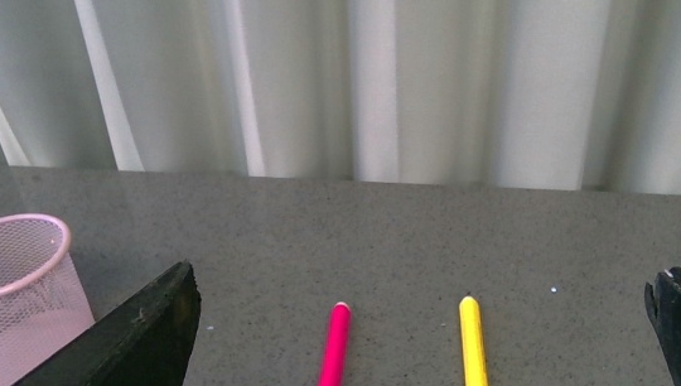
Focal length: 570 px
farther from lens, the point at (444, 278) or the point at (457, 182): The point at (457, 182).
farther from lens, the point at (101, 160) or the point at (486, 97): The point at (101, 160).
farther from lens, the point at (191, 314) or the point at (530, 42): The point at (530, 42).
